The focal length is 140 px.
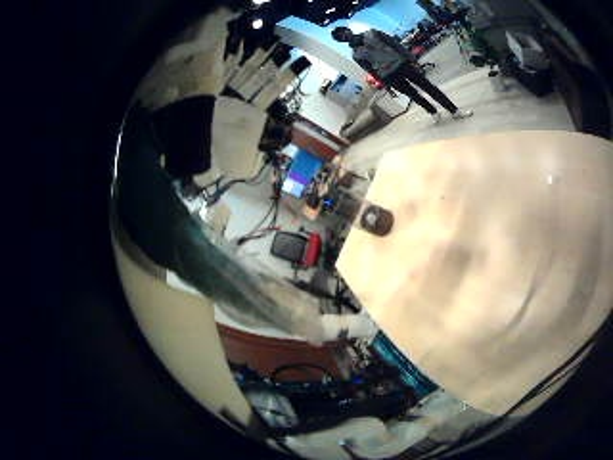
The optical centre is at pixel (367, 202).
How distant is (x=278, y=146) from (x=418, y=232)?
45.5 centimetres

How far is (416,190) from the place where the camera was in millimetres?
548

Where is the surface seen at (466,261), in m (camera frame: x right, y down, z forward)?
(0.252, 0.151, 0.307)

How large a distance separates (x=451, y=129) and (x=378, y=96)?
1.746m

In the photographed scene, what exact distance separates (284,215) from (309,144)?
2280 mm

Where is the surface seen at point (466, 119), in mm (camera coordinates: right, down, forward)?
(1107, -932, 1267)

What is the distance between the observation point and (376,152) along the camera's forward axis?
2.694 meters

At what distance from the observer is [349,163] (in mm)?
3622

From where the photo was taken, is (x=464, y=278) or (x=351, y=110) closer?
(x=464, y=278)

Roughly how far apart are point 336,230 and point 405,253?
2343mm

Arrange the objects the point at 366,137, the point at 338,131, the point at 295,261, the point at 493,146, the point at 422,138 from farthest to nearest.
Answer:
the point at 338,131 → the point at 366,137 → the point at 295,261 → the point at 422,138 → the point at 493,146

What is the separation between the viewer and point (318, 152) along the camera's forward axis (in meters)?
3.895

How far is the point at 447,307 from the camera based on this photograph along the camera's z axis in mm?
287

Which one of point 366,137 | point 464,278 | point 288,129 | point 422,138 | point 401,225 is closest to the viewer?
point 288,129

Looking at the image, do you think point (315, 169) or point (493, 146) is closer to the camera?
point (493, 146)

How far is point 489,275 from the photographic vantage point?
0.807 feet

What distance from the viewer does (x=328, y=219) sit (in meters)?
2.953

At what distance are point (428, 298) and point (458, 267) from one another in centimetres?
12.3

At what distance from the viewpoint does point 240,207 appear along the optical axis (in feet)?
6.191

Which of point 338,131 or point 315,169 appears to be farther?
point 338,131

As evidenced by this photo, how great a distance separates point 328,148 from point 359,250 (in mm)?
4003

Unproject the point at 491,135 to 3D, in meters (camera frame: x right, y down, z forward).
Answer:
(0.411, -0.225, 0.353)

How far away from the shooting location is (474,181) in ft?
1.211
